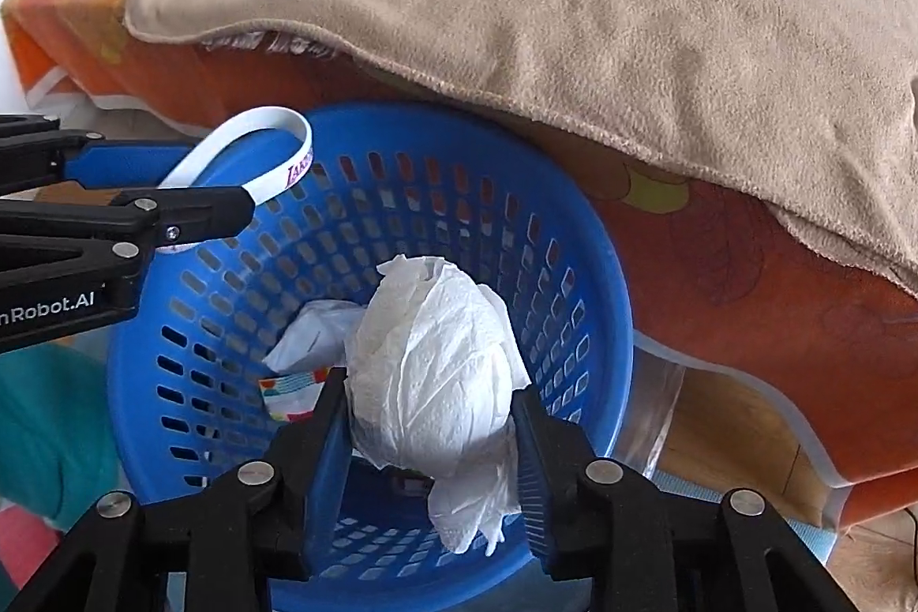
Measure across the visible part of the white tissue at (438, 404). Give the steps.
Real span ~ 3.6 cm
Edge pixels: (350, 397), (509, 410)
Span in the image = sqrt((509 - 350)**2 + (410 - 397)**2) = 160 px
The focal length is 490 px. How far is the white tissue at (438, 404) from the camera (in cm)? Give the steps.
Distance = focal length * real span / span in the image = 490 * 3.6 / 160 = 11.0 cm
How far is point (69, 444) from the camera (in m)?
0.25
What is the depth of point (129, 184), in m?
0.16
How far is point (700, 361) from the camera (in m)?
0.28
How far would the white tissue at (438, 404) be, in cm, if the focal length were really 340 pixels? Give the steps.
Distance = focal length * real span / span in the image = 340 * 3.6 / 160 = 7.7 cm
